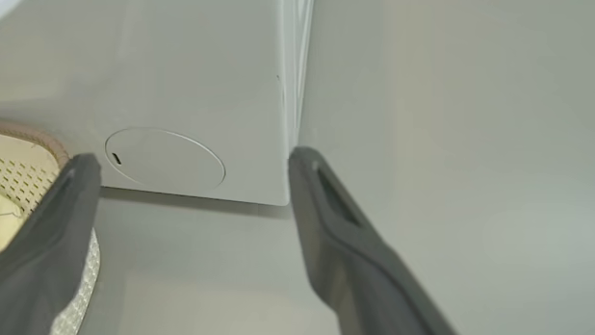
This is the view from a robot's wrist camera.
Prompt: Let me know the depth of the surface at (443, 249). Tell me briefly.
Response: The camera is separated from the surface at (443, 249) by 46 centimeters.

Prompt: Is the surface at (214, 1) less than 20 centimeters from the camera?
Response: no

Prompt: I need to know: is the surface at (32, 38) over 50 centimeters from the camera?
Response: no

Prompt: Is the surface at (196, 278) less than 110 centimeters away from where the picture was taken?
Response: yes

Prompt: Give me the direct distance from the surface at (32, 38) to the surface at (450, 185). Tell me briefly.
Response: A string stretched from the surface at (32, 38) to the surface at (450, 185) would measure 40 centimeters.

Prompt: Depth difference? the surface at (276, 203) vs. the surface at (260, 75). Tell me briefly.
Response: The surface at (276, 203) sits deeper in the scene than the surface at (260, 75), by 15 centimeters.

